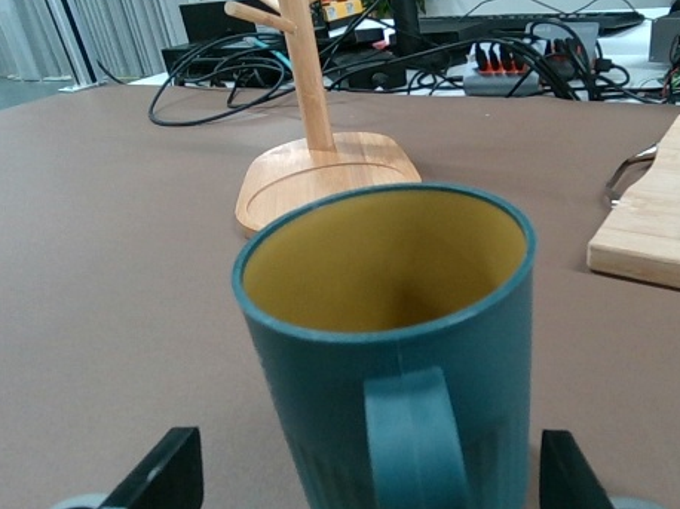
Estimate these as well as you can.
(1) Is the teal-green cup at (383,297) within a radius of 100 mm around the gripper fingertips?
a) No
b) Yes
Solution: b) Yes
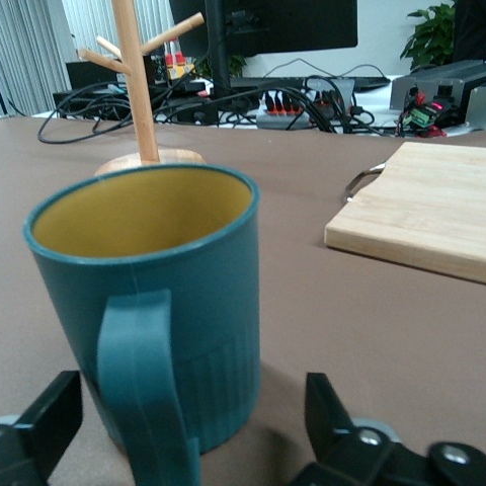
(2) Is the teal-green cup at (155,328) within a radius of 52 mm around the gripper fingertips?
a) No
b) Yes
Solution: a) No
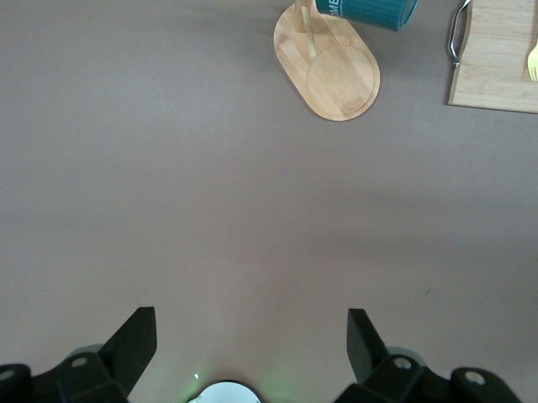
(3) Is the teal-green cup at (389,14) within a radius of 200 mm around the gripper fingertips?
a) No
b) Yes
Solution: a) No
